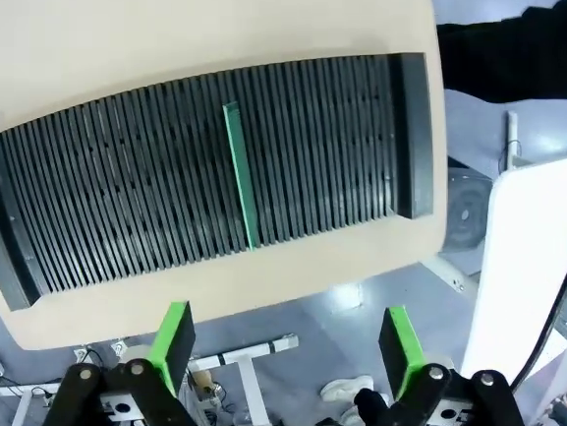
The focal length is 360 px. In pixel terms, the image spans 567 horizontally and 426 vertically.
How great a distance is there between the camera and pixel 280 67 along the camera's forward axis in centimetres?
31.0

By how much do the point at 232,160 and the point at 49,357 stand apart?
1.64 metres

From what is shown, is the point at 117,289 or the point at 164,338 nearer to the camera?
the point at 164,338

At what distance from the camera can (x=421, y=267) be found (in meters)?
1.65

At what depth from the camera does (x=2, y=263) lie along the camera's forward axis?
269 mm

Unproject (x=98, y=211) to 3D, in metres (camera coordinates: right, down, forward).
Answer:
(-0.180, -0.002, 0.310)

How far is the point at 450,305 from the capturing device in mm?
1813

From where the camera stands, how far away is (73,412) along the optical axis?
7.0cm

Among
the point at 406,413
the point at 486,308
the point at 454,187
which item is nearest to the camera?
the point at 406,413

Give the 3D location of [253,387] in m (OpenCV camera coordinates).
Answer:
(-0.128, 0.737, 1.361)

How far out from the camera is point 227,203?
33.9 cm

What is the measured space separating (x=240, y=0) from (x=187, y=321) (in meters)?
0.30

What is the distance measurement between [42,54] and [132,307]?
291 millimetres

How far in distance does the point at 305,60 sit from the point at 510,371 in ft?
2.81

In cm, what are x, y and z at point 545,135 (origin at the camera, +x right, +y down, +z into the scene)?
(148.8, -44.1, 156.6)

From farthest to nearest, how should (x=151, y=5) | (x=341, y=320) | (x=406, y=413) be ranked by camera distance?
(x=341, y=320) > (x=151, y=5) > (x=406, y=413)

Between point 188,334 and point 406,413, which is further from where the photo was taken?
point 188,334

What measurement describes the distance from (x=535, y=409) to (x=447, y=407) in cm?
434.0

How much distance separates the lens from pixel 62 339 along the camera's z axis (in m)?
0.36

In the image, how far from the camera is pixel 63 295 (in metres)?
0.34

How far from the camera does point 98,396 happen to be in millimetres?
82

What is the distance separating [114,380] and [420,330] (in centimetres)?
200.5

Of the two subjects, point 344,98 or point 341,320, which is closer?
point 344,98
